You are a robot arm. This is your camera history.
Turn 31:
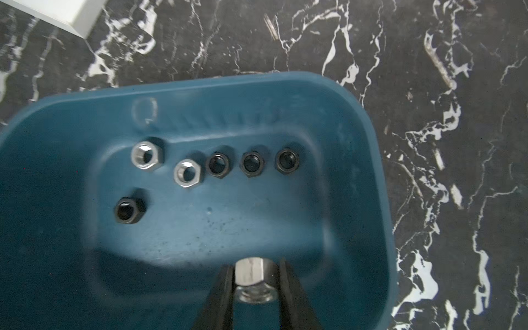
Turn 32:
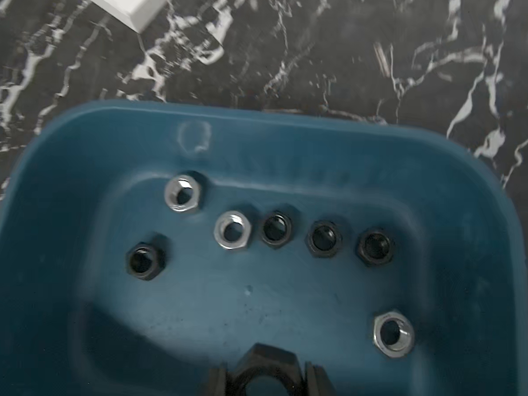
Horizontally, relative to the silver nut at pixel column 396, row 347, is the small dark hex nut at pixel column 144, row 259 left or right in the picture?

left

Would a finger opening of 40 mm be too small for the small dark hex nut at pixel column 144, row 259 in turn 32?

no

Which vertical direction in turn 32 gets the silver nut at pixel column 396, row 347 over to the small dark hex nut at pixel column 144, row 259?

up

